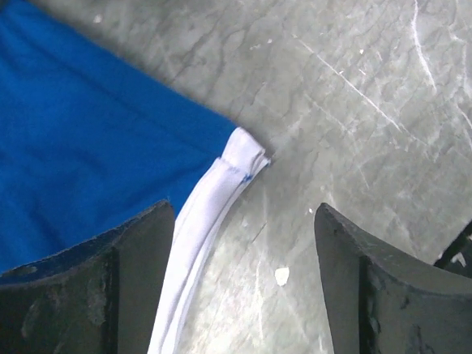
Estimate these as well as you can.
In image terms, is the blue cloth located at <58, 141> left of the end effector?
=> yes
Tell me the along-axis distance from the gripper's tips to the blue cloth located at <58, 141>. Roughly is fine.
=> Something like 2in.
